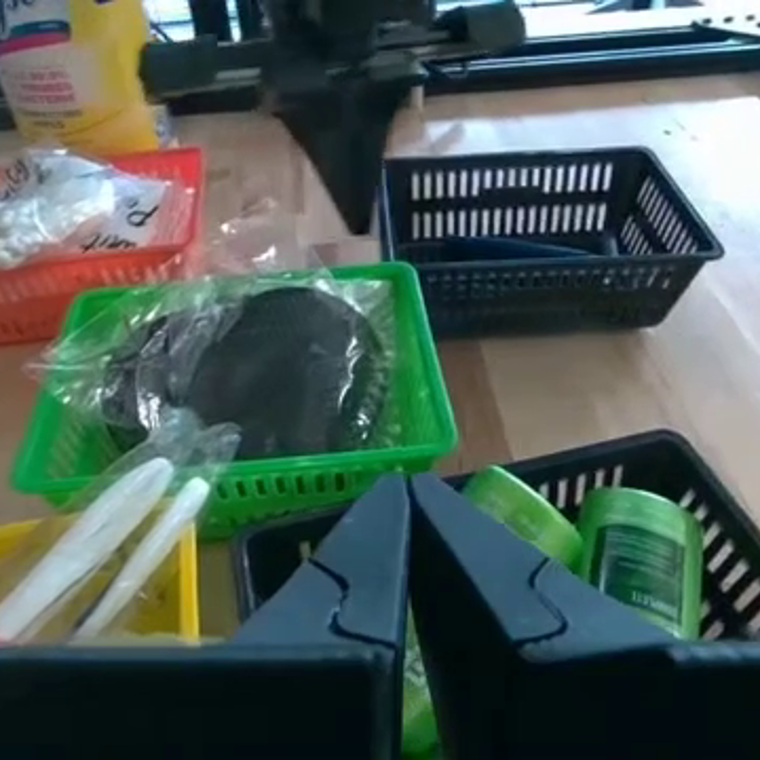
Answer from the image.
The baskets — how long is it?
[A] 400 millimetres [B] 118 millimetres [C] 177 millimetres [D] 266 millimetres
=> C
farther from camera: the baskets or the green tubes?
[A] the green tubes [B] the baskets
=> B
